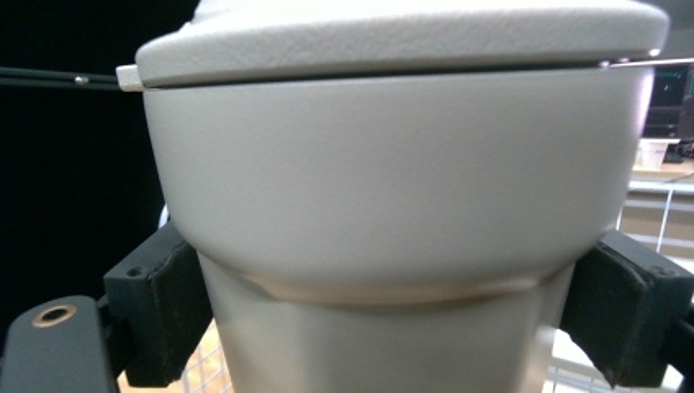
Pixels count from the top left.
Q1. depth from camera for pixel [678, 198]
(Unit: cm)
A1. 123.0 cm from the camera.

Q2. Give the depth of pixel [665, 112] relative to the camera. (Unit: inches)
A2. Close to 59.7 in.

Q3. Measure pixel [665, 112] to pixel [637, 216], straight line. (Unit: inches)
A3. About 22.7 in, straight-line.

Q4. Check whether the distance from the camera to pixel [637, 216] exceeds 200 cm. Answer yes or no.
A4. No

